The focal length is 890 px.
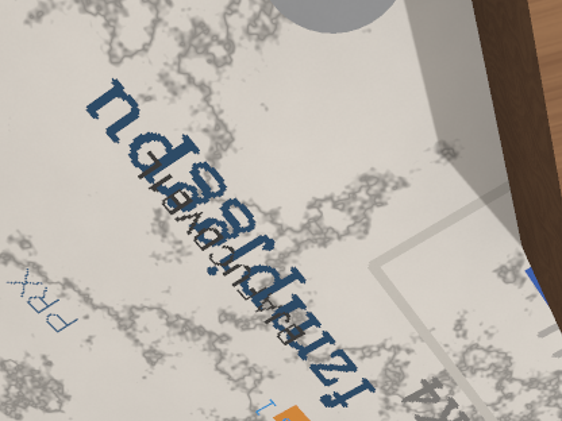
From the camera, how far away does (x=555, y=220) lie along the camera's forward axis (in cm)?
20.6

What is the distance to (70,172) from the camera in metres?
0.281

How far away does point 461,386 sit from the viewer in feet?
1.049

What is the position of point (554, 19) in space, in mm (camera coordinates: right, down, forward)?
(53, -37, 172)

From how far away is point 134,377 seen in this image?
1.045ft

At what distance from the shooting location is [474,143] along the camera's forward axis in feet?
0.904

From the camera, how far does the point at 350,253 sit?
294 millimetres

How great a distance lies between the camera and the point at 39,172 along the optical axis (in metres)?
0.281

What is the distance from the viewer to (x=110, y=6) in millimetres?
257

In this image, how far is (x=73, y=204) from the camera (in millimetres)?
287
